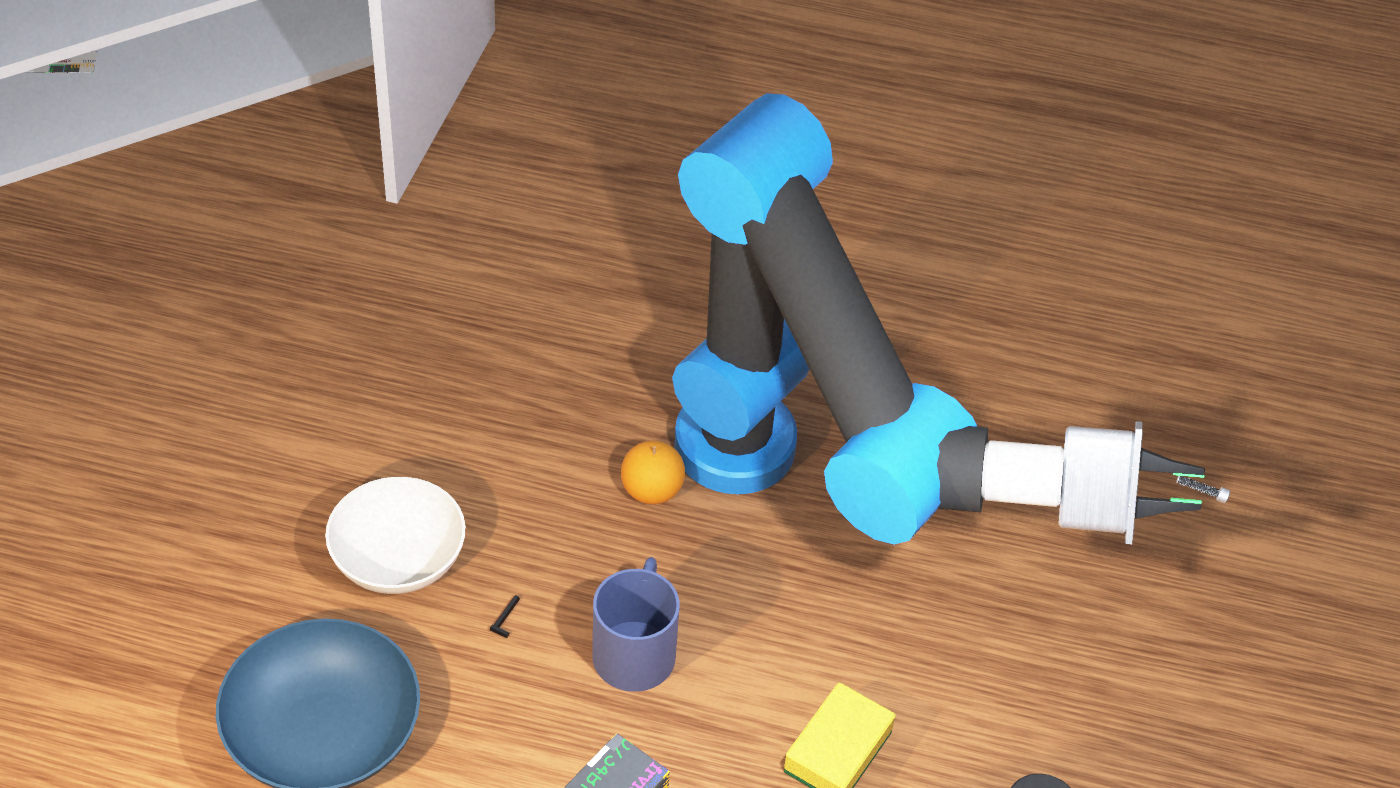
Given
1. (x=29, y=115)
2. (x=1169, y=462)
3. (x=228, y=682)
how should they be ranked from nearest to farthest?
(x=1169, y=462) < (x=228, y=682) < (x=29, y=115)

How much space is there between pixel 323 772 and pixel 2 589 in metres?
0.39

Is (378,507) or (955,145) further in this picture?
(955,145)

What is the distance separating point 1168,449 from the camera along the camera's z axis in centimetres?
222.1

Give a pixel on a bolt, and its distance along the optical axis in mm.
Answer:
[1219, 493], 1761 mm

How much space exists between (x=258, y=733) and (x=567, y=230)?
738 millimetres

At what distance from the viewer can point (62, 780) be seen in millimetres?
1893

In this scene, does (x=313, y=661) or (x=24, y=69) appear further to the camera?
(x=24, y=69)

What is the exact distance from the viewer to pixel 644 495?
210.3cm

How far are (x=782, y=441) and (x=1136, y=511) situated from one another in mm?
478

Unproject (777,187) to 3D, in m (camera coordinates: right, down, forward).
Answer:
(0.069, -0.185, 1.842)

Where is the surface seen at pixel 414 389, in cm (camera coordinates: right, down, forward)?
(-30.8, -0.5, 222.3)

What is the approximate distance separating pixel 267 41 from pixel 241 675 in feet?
3.11

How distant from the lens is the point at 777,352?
2049 millimetres

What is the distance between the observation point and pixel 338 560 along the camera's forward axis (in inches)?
79.97

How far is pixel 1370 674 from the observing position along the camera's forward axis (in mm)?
2043

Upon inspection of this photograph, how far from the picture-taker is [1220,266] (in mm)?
2409

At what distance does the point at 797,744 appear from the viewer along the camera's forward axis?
191.9 cm
